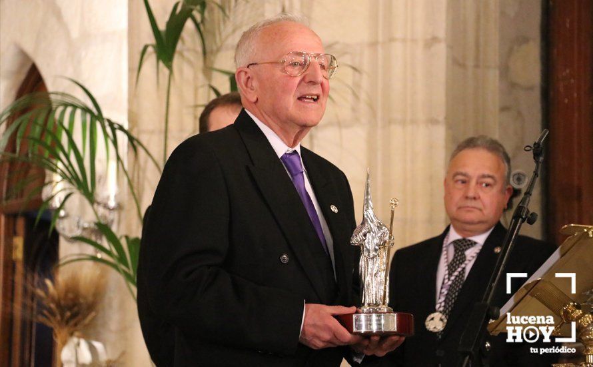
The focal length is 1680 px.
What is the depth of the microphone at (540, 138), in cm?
487.8
